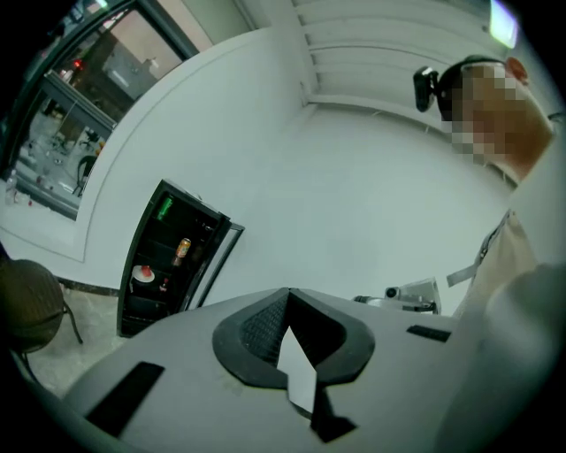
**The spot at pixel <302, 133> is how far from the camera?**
1.225 m

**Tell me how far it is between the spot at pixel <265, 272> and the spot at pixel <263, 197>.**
0.595 m

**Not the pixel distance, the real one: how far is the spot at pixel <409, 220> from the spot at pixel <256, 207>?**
1.133 m

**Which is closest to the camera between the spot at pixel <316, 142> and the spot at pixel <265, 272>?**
The spot at pixel <265, 272>

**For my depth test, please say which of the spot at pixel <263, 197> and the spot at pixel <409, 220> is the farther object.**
The spot at pixel <263, 197>

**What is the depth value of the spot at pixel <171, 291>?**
0.695 m

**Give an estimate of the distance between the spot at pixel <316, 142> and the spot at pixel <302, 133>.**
0.232 m

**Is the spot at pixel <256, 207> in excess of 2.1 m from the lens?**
No

